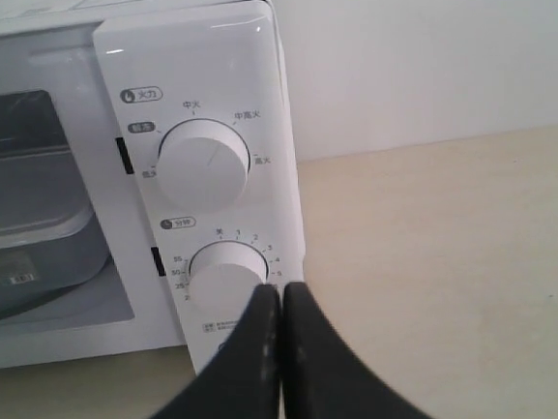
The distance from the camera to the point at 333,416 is 0.066 m.
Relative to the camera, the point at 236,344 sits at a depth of 0.088 m.
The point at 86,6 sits 0.265 m from the camera.
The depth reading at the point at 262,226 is 0.266 m.
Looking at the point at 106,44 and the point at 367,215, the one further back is the point at 367,215.
